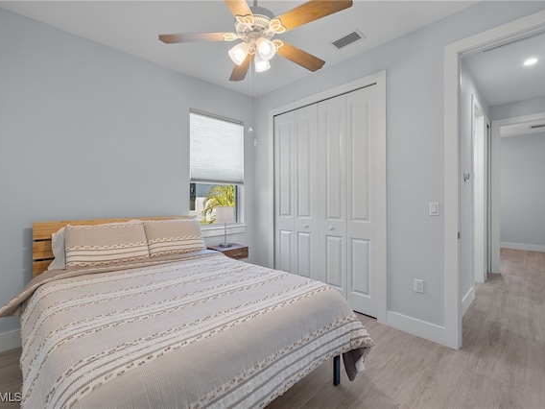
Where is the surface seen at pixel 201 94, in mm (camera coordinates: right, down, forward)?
(-931, -1418, 3446)

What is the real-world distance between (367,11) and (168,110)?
2249mm

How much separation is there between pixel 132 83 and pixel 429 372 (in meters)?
3.74

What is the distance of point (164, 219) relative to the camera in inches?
118

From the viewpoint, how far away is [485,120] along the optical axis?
410 cm

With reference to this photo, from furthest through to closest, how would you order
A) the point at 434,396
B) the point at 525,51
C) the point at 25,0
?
the point at 525,51
the point at 25,0
the point at 434,396

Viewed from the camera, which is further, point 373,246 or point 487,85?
point 487,85

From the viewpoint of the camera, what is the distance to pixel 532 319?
111 inches

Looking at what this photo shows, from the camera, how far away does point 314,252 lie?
3.37m

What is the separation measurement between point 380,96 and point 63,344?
3.01 metres

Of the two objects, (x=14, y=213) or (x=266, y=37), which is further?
(x=14, y=213)

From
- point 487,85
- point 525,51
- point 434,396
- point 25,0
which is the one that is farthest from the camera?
point 487,85

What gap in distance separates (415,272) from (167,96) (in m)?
3.24

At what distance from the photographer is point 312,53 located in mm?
2877

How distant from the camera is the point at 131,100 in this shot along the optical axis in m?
2.85

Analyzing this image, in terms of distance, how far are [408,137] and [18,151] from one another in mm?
3435

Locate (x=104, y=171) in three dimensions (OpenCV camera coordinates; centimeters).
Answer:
(-171, -33, 266)

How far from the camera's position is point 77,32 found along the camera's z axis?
2450 millimetres

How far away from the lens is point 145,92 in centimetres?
295

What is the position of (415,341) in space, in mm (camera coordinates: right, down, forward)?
(1240, 1189, 2391)

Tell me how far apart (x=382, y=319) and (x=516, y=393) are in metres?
1.06

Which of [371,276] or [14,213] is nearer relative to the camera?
[14,213]

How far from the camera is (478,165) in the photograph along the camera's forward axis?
13.3ft
